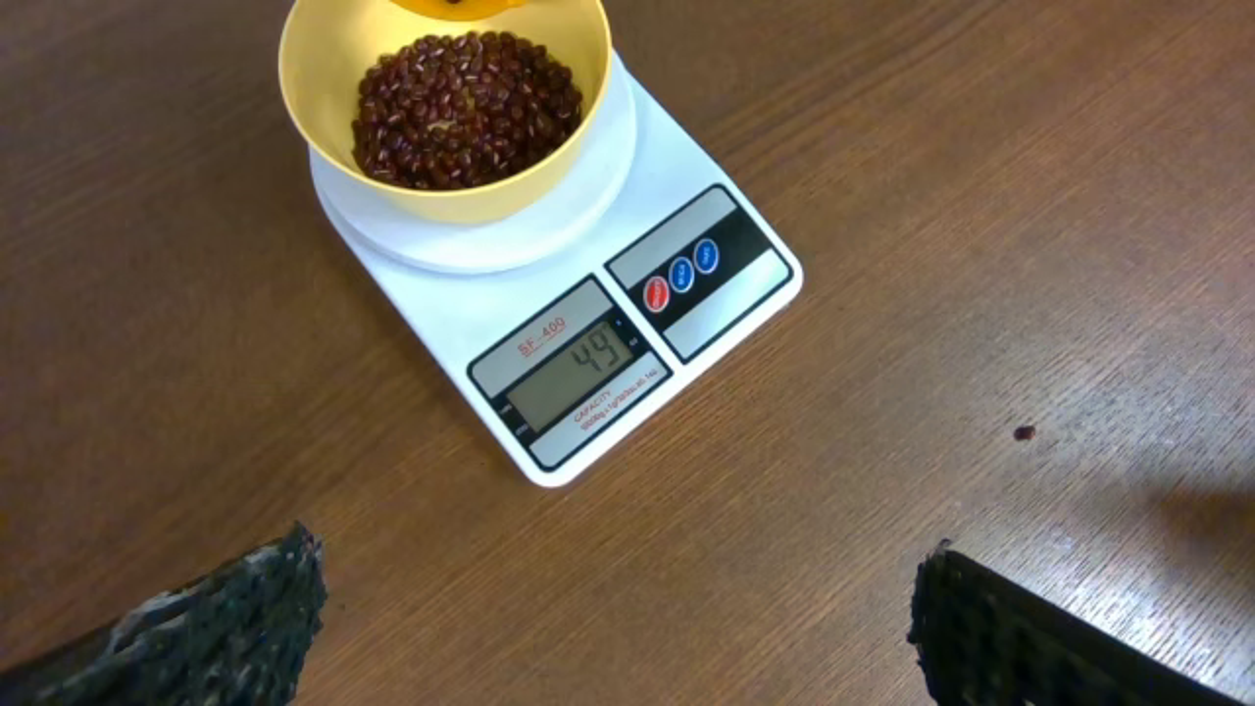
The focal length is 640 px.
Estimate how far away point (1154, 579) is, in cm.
27.3
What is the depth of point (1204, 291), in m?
0.31
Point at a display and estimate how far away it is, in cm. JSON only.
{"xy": [595, 355], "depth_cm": 26.9}
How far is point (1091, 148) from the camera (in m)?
0.33
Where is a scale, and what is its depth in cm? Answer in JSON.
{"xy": [577, 302], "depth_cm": 27.2}
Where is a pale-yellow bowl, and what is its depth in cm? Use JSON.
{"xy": [338, 30], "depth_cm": 24.9}
